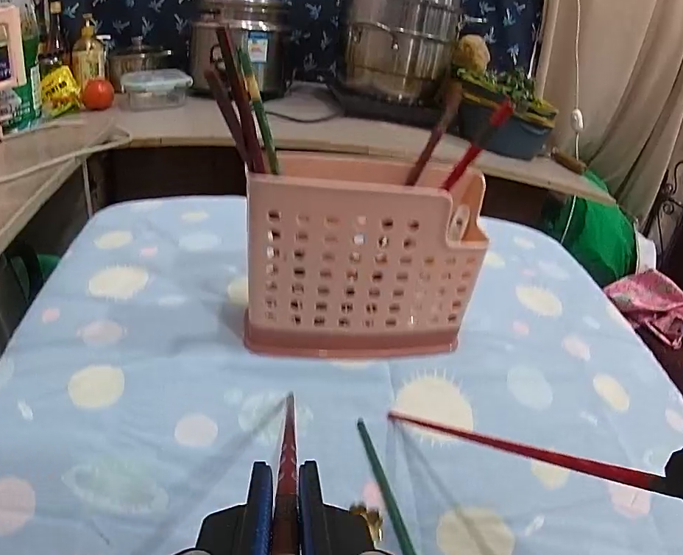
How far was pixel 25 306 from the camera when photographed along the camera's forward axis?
0.610 metres

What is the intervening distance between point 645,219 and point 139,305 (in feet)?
5.179

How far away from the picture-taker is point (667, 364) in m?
0.983

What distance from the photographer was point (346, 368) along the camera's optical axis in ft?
1.158

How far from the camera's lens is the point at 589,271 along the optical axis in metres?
1.105

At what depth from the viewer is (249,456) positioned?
0.889 ft

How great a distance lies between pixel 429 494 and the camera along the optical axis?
0.267 m

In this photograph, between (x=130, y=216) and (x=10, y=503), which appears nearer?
(x=10, y=503)

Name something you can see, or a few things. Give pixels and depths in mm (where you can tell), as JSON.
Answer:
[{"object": "pink perforated plastic utensil basket", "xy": [361, 262], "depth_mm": 323}, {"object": "green chopstick", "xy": [383, 481], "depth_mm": 267}, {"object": "pale blue planet-print tablecloth", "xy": [135, 409], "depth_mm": 287}, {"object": "dark maroon chopstick", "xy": [285, 467]}, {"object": "bright red chopstick", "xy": [512, 449]}, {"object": "gold flower-shaped spoon", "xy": [369, 517]}]

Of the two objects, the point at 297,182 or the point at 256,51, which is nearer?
the point at 297,182

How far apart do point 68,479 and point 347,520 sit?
0.774 feet

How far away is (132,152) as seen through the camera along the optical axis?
827 millimetres

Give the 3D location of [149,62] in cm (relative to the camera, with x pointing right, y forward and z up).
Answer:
(-47.2, 101.9, 58.5)

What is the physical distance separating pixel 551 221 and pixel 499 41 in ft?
1.835

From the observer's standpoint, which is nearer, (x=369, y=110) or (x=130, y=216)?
(x=130, y=216)

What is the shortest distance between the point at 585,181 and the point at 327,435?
993 millimetres

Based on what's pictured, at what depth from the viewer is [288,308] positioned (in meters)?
0.339

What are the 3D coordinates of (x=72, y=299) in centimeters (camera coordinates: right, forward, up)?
(-25.5, 37.8, -1.3)
